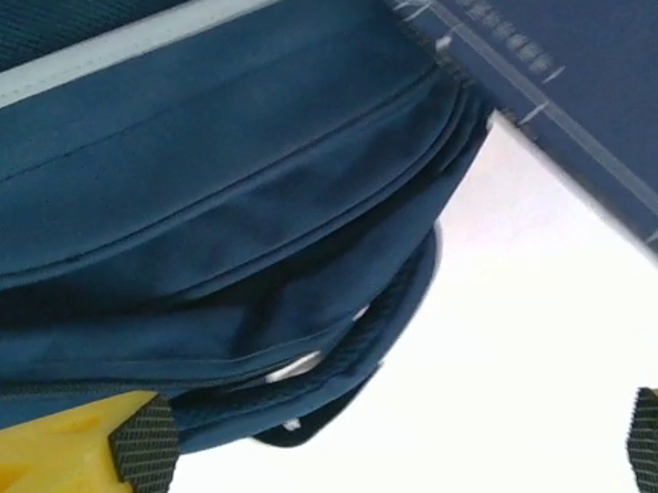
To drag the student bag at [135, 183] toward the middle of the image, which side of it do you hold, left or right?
Right
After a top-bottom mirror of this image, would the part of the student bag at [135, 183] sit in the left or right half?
Left
